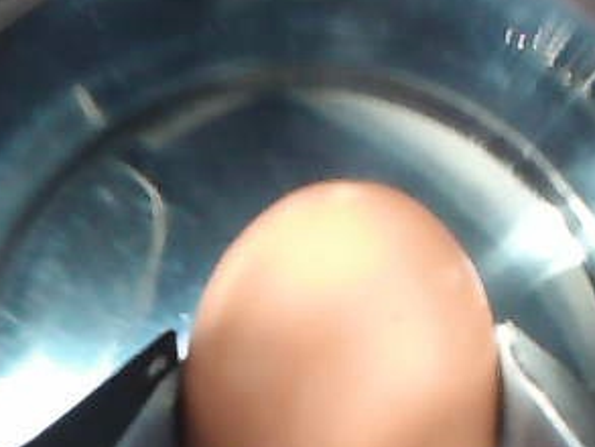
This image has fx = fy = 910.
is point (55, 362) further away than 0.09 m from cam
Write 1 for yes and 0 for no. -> 1
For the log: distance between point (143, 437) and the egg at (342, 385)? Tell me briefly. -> roughly 0.023 m
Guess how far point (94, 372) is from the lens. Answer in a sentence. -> The depth is 0.200 m.
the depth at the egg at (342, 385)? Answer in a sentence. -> The depth is 0.106 m.
